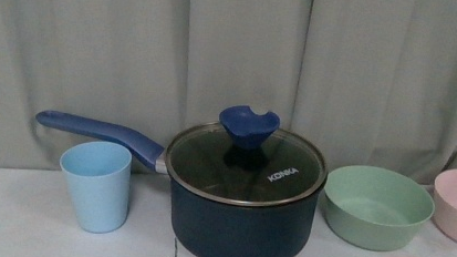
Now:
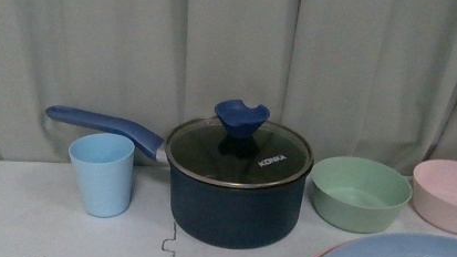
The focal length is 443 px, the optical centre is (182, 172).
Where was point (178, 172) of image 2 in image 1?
[179, 186]
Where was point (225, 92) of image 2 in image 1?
[230, 96]
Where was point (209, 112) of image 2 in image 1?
[213, 117]
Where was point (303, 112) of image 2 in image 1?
[315, 118]
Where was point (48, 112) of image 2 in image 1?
[38, 118]
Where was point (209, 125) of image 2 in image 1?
[213, 133]
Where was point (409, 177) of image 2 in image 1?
[429, 187]
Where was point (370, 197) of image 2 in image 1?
[386, 210]
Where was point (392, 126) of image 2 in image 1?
[410, 133]
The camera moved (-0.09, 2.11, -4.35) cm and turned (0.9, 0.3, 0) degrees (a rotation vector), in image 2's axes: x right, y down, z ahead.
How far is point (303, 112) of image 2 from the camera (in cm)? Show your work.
Match in image 1: (315, 118)
Lens distortion: small
Corrected for the turn = (315, 118) rotated by (-0.9, -0.3, 0) degrees = (312, 125)
Parallax in y = 125 - 112 = 13 px
Pixels from centre = 125 - 172 = -47 px
Depth = (focal length * move down - pixels from centre * move ahead) / parallax = (443 * 2.11 - (-47) * (-4.35)) / 13 = (934.73 - 204.45) / 13 = 730.28 / 13 = 56.2 cm
